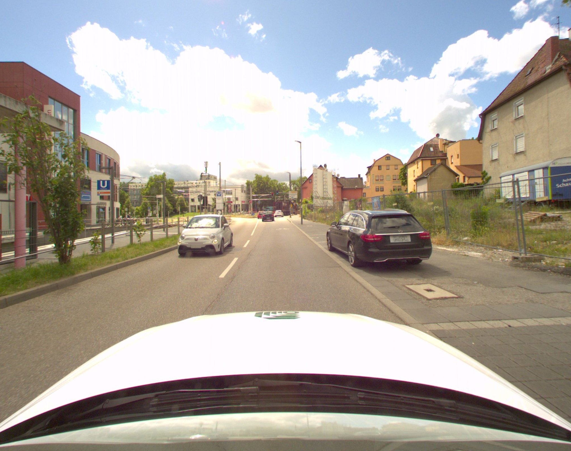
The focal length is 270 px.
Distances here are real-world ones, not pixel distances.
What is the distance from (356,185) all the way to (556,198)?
5022 cm

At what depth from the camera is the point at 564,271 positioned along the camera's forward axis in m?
5.73

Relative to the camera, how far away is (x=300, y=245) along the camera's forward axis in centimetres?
1217

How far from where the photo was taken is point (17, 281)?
517cm

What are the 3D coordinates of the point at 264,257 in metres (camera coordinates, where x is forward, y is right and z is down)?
(9.44, -0.77, 1.08)

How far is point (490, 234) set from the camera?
916cm

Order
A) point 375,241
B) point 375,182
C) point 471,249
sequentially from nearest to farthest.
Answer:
point 375,241 < point 471,249 < point 375,182

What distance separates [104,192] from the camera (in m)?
13.9

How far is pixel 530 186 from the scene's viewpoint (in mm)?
18916

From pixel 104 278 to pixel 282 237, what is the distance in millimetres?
10523

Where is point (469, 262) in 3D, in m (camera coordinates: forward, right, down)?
(7.22, 4.64, 0.91)

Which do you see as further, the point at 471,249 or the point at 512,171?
the point at 512,171

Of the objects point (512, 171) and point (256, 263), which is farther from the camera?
point (512, 171)

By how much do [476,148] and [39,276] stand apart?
62234mm

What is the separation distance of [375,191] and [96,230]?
79246 mm

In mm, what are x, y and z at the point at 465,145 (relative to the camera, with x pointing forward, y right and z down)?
(51085, 33074, -14625)

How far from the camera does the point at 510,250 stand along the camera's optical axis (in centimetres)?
822

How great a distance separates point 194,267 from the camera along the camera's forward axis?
7.72 meters

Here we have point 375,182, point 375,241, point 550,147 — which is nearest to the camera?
point 375,241

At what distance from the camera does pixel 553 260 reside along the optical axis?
628cm

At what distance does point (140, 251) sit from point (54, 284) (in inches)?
193

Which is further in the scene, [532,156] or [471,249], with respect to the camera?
[532,156]

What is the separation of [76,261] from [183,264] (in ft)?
9.02
